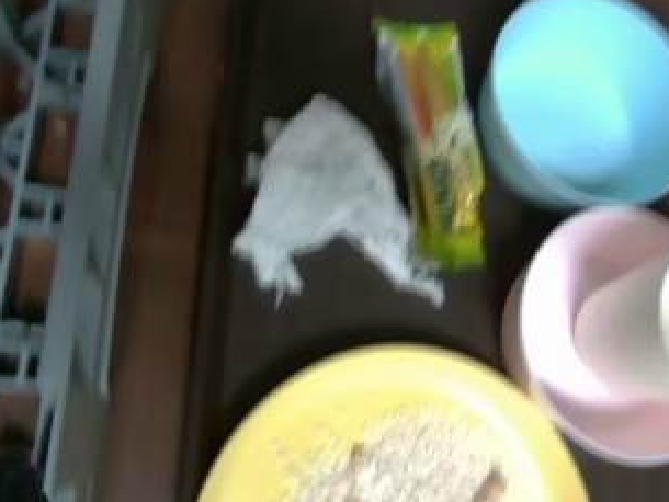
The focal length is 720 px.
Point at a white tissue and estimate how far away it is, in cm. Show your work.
Location: (327, 198)
Edges: (245, 259), (394, 193)
Size in the image = sqrt((394 - 245)**2 + (259 - 193)**2) = 163 px
Physical size ~ 7.9 cm
Depth = focal length * physical size / size in the image = 720 * 7.9 / 163 = 34.9 cm
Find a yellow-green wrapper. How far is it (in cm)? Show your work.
Location: (420, 47)
Edges: (412, 25), (459, 268)
Size in the image = sqrt((459 - 412)**2 + (268 - 25)**2) = 248 px
Physical size ~ 13.4 cm
Depth = focal length * physical size / size in the image = 720 * 13.4 / 248 = 38.9 cm
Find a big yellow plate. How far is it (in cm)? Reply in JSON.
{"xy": [376, 380], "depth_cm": 33.5}
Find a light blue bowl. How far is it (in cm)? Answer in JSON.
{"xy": [591, 93], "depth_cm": 41.3}
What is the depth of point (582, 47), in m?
0.40
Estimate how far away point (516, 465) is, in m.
0.34
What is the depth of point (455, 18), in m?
0.41
